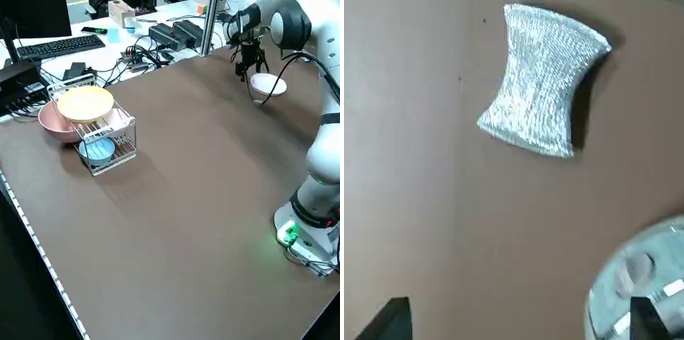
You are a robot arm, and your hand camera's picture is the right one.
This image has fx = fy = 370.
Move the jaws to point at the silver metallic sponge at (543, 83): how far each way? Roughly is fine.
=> The move is 7 mm to the right and 111 mm up.
